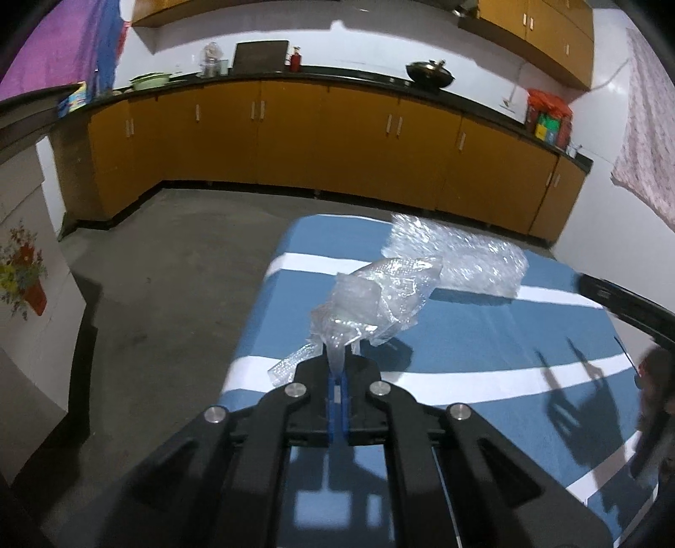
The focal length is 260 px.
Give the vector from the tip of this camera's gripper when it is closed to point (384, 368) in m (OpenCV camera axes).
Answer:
(0.036, 0.034, 0.051)

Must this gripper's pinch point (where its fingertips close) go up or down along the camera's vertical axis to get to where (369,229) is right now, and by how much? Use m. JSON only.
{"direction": "up", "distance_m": 0.096}

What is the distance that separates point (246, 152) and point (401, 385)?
153.8 cm

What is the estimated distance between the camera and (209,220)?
49.34 inches

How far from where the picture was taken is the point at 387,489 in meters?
0.113

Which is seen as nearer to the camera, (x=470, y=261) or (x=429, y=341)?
(x=429, y=341)

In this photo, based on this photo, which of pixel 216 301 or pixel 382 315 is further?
pixel 216 301

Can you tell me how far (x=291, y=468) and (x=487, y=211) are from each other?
1784 mm

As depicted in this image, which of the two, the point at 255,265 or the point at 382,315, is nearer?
the point at 382,315

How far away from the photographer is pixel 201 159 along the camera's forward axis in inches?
53.74

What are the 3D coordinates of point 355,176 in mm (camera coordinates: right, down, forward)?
(107, -576, 1432)

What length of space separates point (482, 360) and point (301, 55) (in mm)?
2041

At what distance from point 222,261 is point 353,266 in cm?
90.5

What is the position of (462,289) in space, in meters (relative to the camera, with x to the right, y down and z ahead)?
(0.136, 0.015, 0.256)

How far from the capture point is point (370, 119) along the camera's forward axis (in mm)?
1204

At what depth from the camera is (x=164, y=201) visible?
1.376 meters

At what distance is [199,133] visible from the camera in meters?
1.250

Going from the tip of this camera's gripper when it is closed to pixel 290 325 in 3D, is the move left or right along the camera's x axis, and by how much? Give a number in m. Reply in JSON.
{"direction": "left", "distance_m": 0.037}

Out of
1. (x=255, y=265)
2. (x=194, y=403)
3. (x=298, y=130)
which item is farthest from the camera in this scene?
(x=298, y=130)

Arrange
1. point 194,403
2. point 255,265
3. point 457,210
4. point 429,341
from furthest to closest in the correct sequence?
point 457,210 > point 255,265 > point 194,403 > point 429,341

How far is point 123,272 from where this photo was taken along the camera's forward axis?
2.879 feet

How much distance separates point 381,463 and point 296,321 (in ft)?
0.422

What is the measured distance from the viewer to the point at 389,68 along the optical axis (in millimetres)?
1375

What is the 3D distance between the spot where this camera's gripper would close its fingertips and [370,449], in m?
0.077

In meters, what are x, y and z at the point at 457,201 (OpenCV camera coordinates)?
(0.762, -0.470, 1.464)

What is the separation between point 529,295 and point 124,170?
5.900 ft

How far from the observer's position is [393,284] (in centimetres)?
14.0
